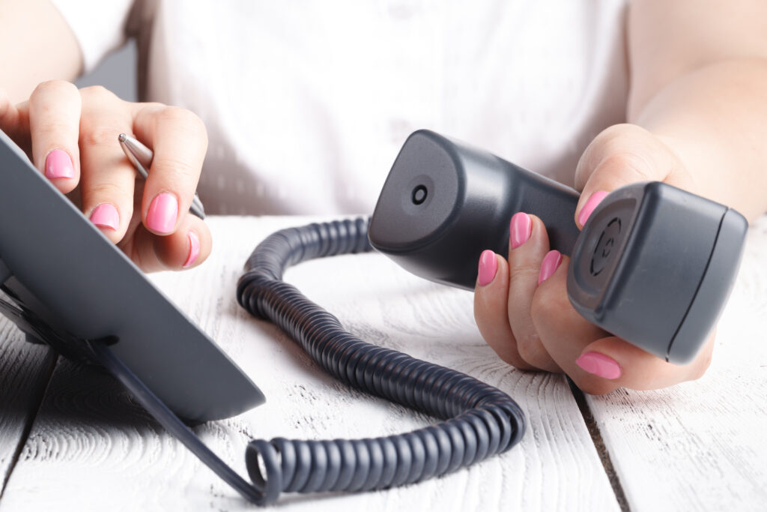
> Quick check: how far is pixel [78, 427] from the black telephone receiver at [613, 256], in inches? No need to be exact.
11 inches
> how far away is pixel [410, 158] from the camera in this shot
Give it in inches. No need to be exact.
26 inches
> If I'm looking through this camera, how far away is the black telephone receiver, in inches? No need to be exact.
20 inches
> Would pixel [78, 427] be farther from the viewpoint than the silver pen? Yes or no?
no
